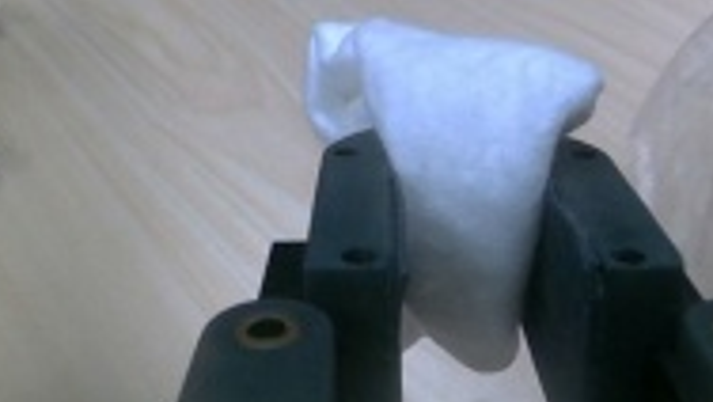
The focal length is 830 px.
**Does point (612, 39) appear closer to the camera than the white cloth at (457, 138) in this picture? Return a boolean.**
false

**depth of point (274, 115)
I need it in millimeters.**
roughly 316 mm

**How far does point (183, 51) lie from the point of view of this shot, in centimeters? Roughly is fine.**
roughly 35 cm

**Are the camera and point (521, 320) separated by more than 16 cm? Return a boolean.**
false

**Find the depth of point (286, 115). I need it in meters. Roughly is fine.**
roughly 0.32 m

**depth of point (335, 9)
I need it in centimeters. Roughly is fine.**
roughly 35 cm

